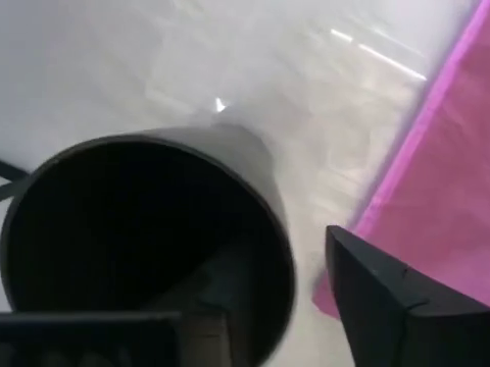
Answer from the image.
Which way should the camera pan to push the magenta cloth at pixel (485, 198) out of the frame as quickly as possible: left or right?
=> left
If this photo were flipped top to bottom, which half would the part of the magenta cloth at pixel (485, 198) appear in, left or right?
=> right
